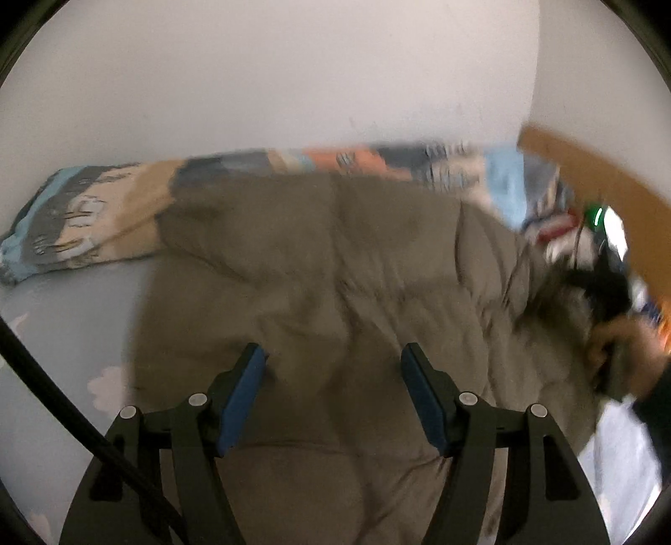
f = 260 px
camera depth of pixel x=410, y=94: 28.7 in
depth of pixel x=392, y=129: 32.1 in
Euclidean pixel x=479, y=80–pixel x=492, y=90: 3.4 in
pixel x=479, y=80 distance from lens: 27.2 in
pixel x=510, y=159 minus pixel x=120, y=276 depth: 6.0 in
